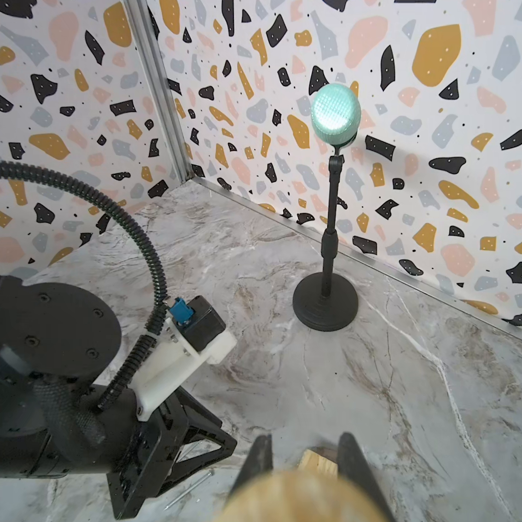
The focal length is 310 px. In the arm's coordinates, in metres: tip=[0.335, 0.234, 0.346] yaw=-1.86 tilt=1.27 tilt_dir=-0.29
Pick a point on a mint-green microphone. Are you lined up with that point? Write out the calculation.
Mint-green microphone: at (325, 296)
Where the gripper would land if lowered straight down: below the picture
Error right in the picture ~ 0.034 m
Error up in the picture ~ 0.327 m
Picture right, in the arm's axes = (cos(yaw), sin(yaw)) = (cos(-1.86), sin(-1.86)) = (-0.285, -0.958)
Picture up, in the arm's axes = (-sin(yaw), cos(yaw)) = (0.958, -0.285)
Move = error right * picture right + error up * picture up = 0.034 * (-0.285, -0.958) + 0.327 * (0.958, -0.285) = (0.304, -0.126) m
New position = tip + move = (0.335, 0.234) + (0.304, -0.126) = (0.639, 0.108) m
Distance to move = sqrt(0.304**2 + (-0.126)**2) = 0.329 m
Lined up (within 0.02 m)? 0.329 >= 0.02, so no
